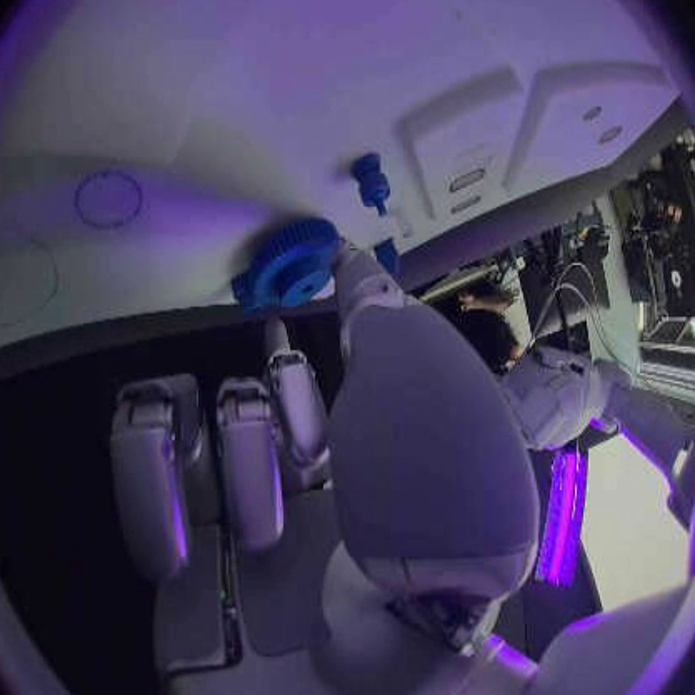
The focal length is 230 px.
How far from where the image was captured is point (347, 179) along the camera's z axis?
0.316ft

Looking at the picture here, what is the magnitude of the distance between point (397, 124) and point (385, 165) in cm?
2.4

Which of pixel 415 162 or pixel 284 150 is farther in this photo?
pixel 415 162

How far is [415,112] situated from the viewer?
0.067 meters

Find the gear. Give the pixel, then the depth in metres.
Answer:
(292, 264), 0.114 metres

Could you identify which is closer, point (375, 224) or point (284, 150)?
point (284, 150)

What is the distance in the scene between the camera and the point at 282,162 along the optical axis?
0.234ft

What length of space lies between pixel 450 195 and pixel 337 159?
89mm

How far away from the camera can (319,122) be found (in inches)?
2.40

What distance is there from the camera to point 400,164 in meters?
0.096

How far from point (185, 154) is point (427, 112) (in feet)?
0.281

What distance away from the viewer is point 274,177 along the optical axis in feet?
0.251

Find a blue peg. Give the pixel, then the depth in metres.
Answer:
(367, 175), 0.088 metres

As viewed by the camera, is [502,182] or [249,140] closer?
[249,140]

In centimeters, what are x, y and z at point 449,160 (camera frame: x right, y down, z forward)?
(5.1, -7.5, 9.1)

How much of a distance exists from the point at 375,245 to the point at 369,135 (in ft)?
0.390

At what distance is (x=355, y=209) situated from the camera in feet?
0.409

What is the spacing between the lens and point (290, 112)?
0.174 ft

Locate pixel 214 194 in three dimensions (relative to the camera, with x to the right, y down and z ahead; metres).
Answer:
(-0.050, -0.047, 0.069)
